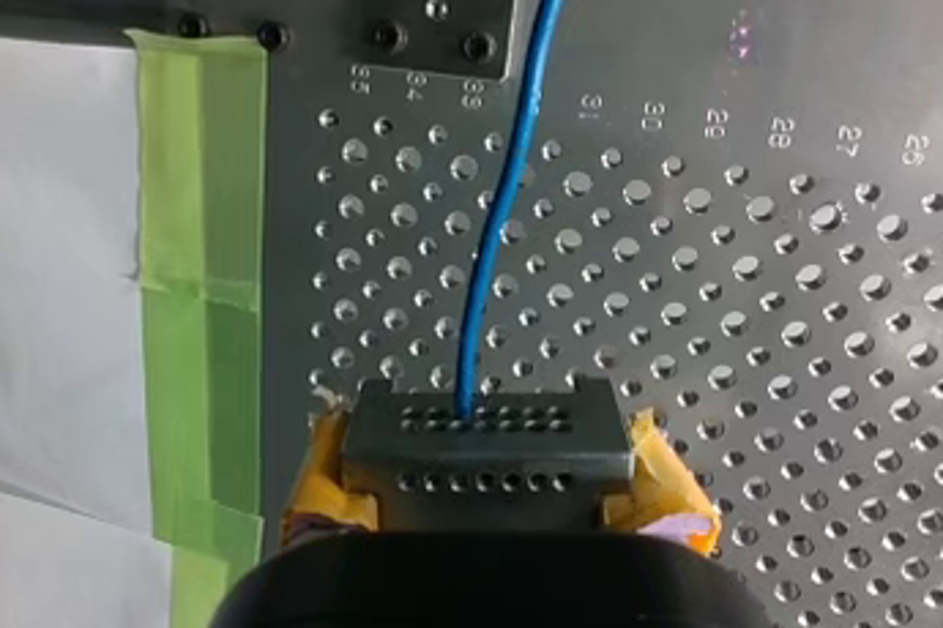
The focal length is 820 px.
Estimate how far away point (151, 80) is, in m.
0.300
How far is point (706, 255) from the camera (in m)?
0.277
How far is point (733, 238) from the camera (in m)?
0.273
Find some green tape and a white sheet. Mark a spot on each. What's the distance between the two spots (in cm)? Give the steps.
Green tape: pixel (200, 77), depth ≈ 29.6 cm
White sheet: pixel (15, 309), depth ≈ 34.8 cm
Difference in the image plane ≈ 12.6 cm
Depth difference = 34.8 − 29.6 = 5.2 cm
Straight-line distance = √(difference in the image plane² + depth difference²) = √(12.6² + 5.2²) = 13.6 cm
